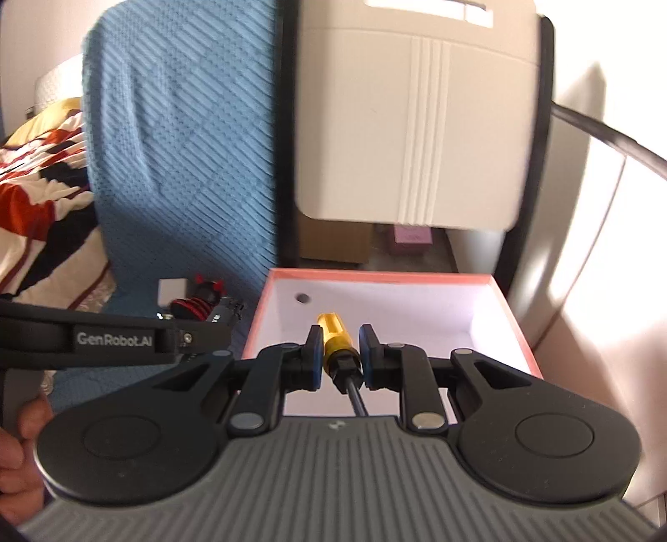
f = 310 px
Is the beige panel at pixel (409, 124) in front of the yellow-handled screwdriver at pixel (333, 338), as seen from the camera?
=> No.
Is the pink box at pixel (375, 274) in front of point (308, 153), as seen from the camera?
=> No.
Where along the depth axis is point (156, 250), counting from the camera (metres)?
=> 0.463 m.
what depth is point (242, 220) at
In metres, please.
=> 0.402 m.
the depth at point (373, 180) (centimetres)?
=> 36.4 cm.
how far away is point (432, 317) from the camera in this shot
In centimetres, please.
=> 44.0 cm.
